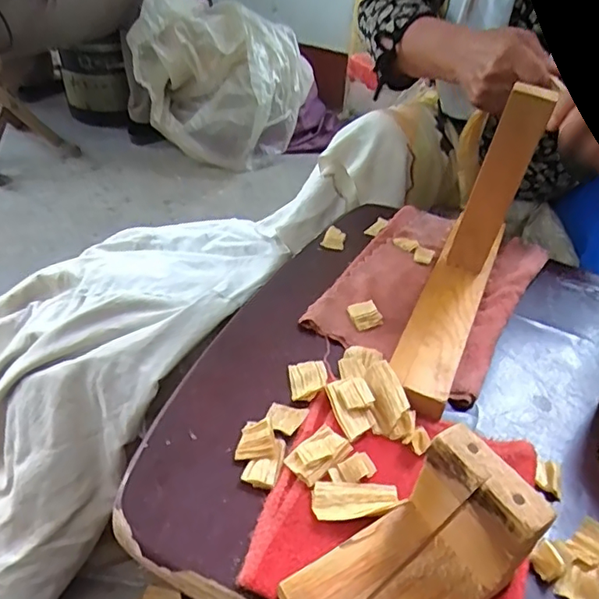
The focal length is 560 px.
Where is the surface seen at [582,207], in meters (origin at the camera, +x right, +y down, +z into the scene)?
(0.366, -0.119, 0.720)

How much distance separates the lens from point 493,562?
26.5 centimetres

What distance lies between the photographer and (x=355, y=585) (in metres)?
0.281

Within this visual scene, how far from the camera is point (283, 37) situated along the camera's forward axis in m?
1.659

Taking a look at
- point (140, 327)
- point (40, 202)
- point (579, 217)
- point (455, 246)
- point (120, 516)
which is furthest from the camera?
point (40, 202)

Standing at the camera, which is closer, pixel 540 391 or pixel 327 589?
pixel 327 589

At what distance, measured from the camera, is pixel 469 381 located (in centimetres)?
40.9

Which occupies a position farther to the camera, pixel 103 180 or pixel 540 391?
pixel 103 180

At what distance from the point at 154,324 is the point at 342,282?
0.254 meters

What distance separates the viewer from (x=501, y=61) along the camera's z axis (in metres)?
0.577

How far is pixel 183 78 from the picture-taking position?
5.359 ft

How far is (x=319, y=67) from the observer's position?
2.062 m

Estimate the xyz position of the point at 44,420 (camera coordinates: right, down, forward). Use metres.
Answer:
(-0.291, 0.138, 0.633)

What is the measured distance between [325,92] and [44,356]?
5.835 feet

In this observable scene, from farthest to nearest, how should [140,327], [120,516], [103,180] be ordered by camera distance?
[103,180] → [140,327] → [120,516]

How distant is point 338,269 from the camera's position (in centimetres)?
51.0

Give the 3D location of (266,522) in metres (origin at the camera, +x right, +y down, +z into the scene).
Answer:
(-0.019, 0.127, 0.317)

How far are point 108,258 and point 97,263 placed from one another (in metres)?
0.022

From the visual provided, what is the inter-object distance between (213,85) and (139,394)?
131.6 cm

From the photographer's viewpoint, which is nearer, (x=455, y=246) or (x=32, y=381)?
(x=455, y=246)

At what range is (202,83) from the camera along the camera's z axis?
5.456 feet

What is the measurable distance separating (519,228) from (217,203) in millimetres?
938

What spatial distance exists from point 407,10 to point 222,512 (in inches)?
26.29
